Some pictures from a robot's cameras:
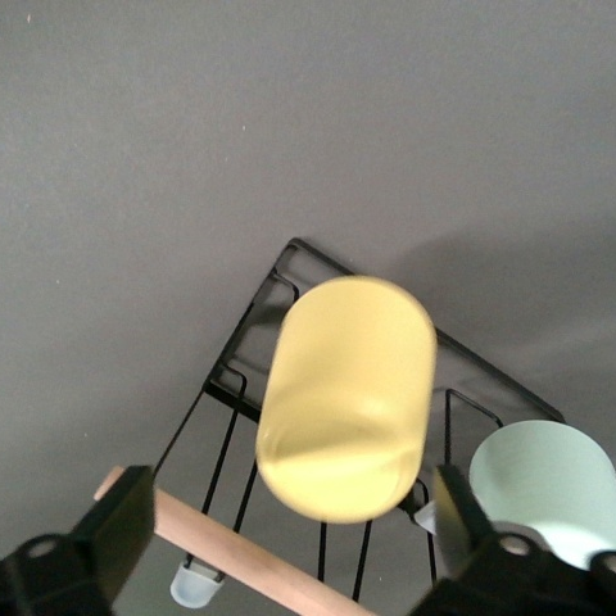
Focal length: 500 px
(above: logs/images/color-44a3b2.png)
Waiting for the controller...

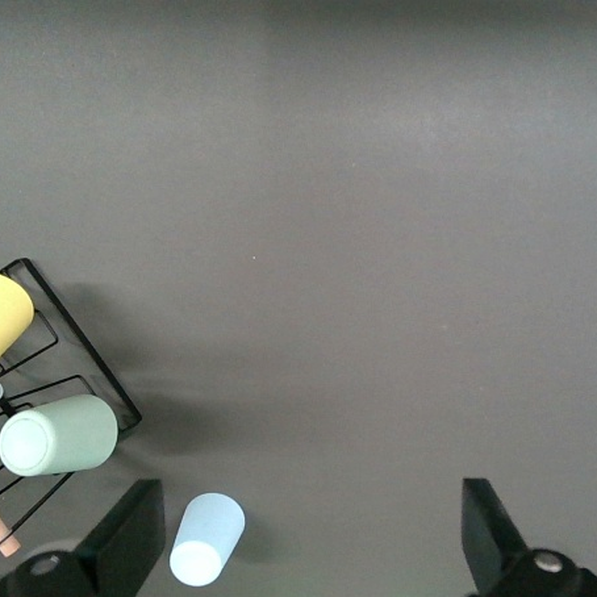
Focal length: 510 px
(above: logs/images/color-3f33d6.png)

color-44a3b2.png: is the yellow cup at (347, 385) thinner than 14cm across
Yes
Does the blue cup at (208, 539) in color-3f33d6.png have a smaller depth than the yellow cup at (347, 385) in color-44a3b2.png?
No
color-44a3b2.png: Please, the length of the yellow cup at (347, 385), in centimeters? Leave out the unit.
9.9
